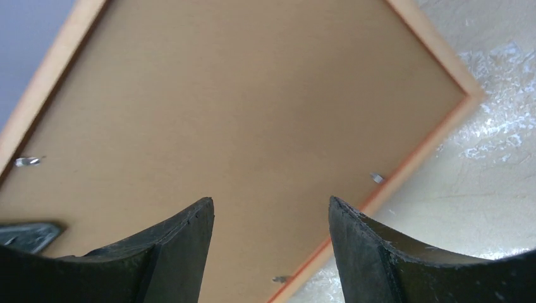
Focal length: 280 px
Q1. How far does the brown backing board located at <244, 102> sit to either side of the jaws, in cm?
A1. Close to 2.5 centimeters left.

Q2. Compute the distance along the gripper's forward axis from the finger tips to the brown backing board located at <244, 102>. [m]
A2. 0.135 meters or so.

